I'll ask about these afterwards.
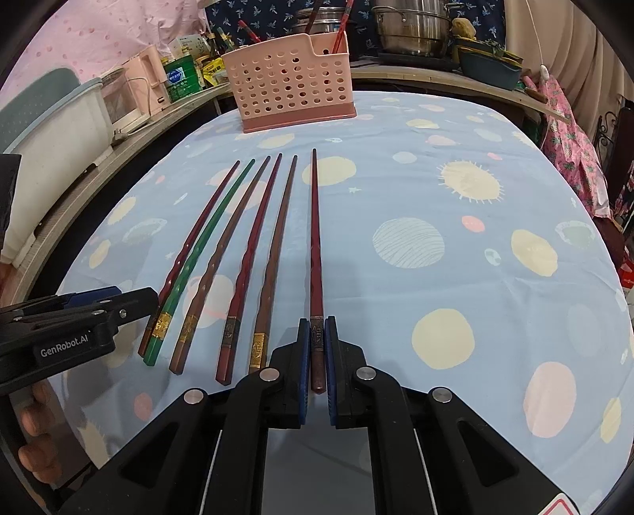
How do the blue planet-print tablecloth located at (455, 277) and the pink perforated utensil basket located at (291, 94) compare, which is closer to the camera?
the blue planet-print tablecloth

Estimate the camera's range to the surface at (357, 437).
3.6 inches

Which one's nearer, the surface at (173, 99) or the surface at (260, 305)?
the surface at (260, 305)

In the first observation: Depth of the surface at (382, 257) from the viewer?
6.0 inches

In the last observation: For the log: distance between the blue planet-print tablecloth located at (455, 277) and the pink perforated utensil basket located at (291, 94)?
13.2 inches

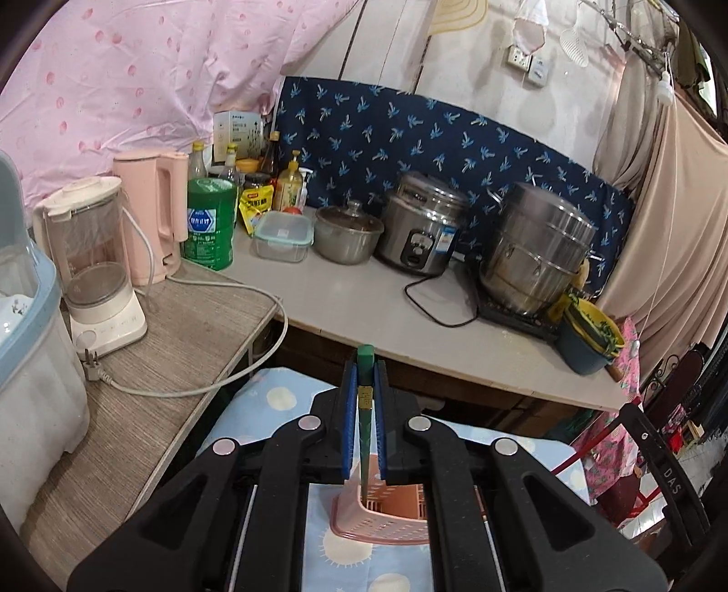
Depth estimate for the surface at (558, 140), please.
31.1 inches

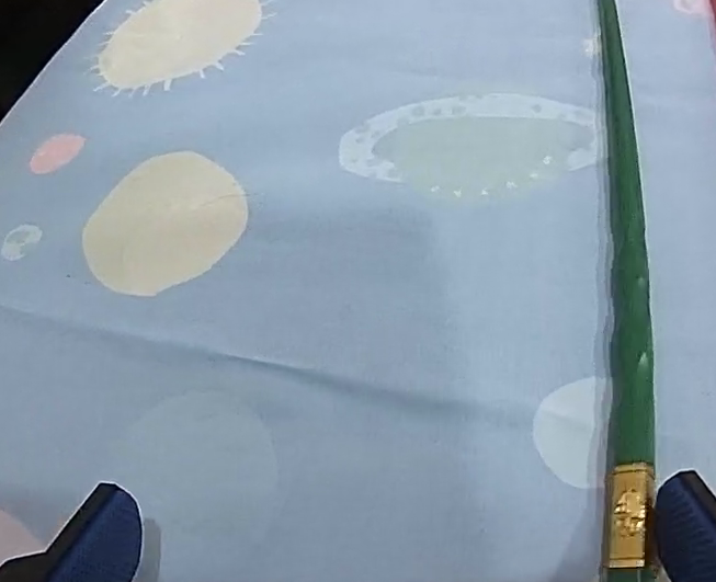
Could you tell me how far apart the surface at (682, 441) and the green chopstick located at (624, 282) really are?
1.5 inches

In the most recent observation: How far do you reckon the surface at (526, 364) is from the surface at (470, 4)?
5.1 inches

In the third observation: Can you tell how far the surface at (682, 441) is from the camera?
4.7 inches

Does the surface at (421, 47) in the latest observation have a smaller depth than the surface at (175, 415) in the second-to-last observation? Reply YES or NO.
YES

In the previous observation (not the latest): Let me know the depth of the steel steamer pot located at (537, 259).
22.9 inches

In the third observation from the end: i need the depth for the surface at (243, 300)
5.8 inches

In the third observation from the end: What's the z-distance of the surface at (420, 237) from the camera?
6.2 inches

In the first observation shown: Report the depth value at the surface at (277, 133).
12.3 inches

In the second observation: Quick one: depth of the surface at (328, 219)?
27.2 inches

